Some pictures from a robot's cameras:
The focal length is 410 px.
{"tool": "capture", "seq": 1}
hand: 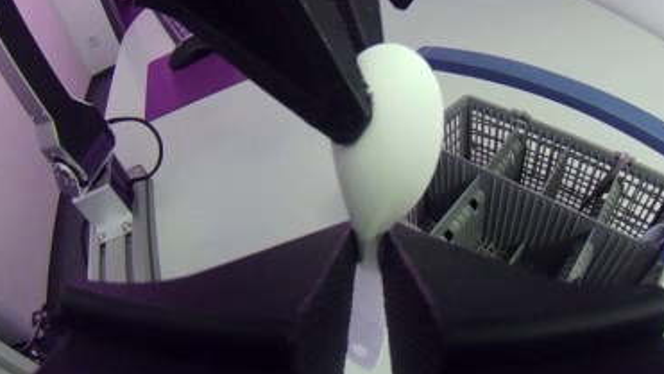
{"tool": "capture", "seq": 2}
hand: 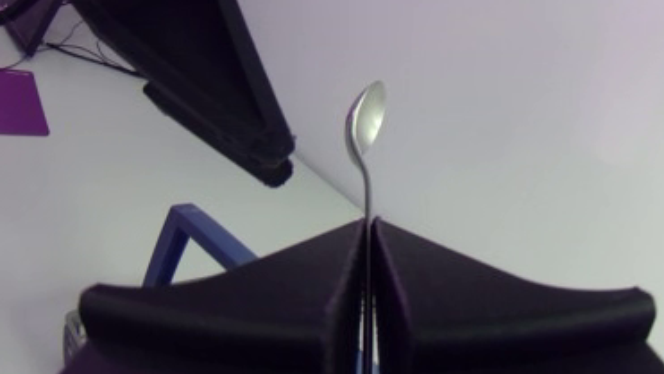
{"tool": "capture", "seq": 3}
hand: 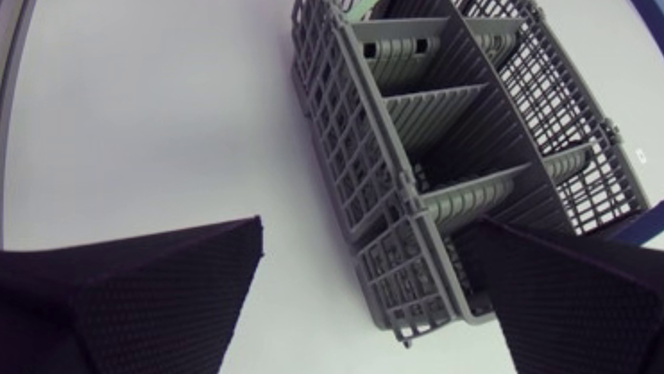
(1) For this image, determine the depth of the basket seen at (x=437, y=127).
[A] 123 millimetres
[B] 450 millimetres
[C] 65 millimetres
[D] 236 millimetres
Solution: D
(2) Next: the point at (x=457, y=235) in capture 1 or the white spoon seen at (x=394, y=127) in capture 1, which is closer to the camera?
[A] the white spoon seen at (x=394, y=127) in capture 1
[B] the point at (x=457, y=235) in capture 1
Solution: A
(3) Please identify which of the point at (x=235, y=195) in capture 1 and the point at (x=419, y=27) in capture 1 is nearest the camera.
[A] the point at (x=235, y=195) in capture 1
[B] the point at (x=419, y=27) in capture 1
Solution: A
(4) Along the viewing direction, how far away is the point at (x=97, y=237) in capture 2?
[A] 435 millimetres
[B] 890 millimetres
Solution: A
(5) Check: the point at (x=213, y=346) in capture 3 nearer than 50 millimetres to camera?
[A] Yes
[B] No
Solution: B
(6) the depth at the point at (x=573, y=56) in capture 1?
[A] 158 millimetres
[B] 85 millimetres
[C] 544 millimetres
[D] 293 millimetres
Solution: C
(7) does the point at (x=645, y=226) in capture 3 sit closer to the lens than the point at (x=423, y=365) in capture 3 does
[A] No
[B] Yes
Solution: B
